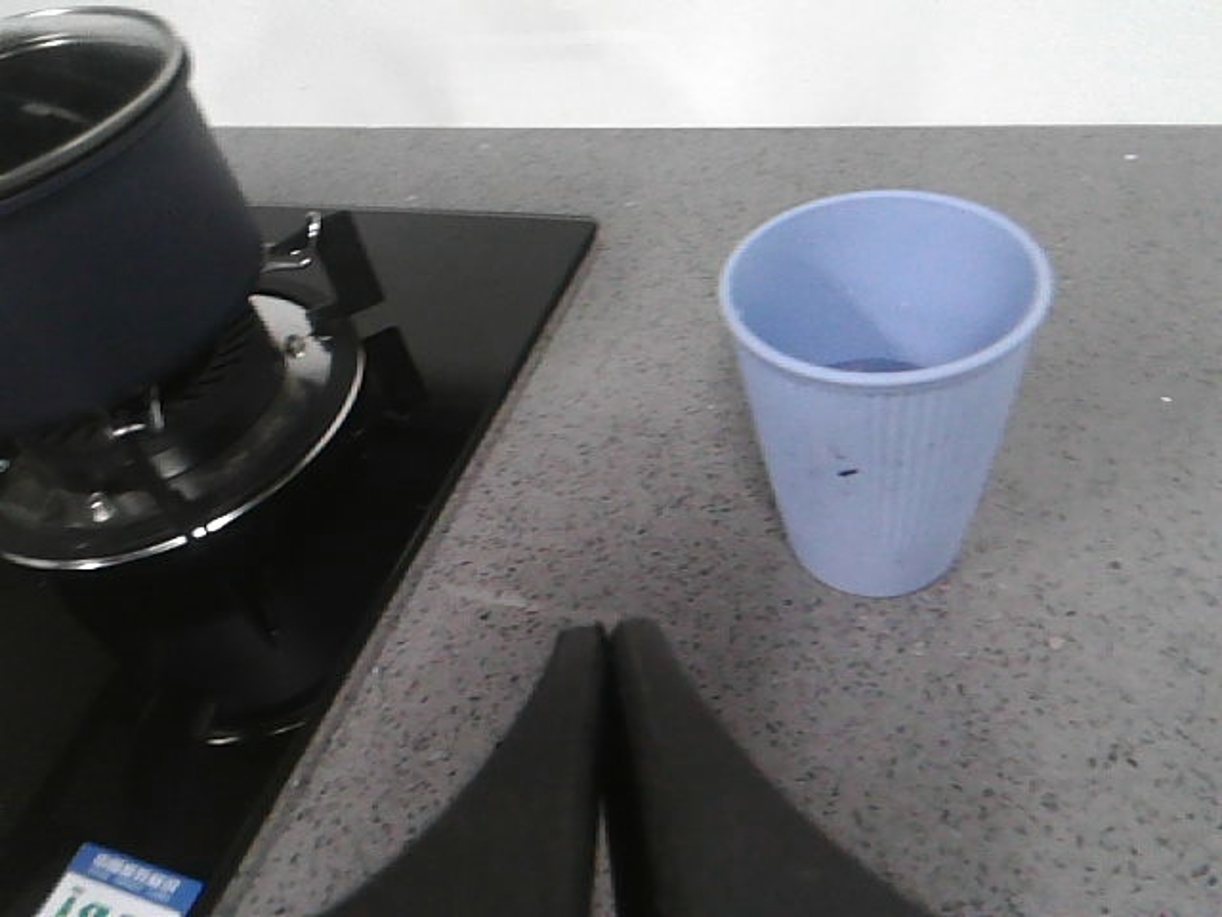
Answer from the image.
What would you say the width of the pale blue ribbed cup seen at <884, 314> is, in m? I'd say 0.077 metres.
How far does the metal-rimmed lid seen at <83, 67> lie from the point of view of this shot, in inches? Roughly 13.7 inches.
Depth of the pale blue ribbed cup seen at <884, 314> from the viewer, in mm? It's about 292 millimetres away.
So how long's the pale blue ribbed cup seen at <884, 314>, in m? It measures roughly 0.117 metres.
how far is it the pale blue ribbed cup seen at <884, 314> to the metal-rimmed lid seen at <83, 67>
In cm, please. Estimated: 30.2 centimetres.
